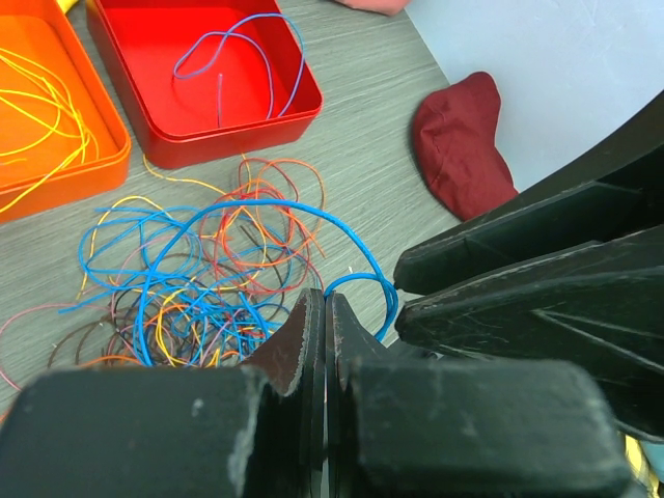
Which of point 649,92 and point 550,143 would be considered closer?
point 649,92

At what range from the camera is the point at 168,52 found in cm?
42.8

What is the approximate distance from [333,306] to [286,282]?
0.997 feet

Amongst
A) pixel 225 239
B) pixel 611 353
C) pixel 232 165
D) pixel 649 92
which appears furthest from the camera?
pixel 649 92

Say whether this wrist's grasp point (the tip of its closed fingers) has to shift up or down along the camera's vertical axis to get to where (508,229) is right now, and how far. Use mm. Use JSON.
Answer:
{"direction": "up", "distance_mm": 25}

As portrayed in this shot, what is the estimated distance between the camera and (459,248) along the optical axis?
5.14 inches

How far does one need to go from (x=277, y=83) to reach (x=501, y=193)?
33.5cm

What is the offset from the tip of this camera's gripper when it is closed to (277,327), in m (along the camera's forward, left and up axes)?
(0.250, 0.051, -0.056)

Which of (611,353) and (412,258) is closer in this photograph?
(611,353)

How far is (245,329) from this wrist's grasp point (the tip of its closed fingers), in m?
0.24

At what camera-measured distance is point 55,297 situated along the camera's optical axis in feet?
1.06

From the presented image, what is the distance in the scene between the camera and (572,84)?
568 millimetres

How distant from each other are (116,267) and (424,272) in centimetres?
30.4

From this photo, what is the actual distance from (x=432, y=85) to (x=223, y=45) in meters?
0.33

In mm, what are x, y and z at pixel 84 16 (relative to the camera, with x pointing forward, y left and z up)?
(399, 246, 233)

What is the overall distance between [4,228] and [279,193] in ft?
0.79

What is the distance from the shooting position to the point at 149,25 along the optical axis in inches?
16.76

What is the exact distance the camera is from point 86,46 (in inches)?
15.41

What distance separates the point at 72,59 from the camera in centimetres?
37.1

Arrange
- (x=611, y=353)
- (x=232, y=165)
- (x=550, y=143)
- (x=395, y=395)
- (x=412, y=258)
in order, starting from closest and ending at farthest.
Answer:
(x=395, y=395)
(x=611, y=353)
(x=412, y=258)
(x=232, y=165)
(x=550, y=143)

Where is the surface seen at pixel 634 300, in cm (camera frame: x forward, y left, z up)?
(9.2, -6.9, -1.1)

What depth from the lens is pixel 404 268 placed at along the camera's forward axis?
5.41 inches

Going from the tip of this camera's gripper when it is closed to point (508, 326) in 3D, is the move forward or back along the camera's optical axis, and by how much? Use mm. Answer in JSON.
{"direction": "back", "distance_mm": 41}

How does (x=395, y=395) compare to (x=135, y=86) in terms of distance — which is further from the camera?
(x=135, y=86)

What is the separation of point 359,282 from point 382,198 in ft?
0.39

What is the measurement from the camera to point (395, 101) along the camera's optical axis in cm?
58.0

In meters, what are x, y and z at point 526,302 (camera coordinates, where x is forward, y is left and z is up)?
(0.102, -0.049, -0.013)
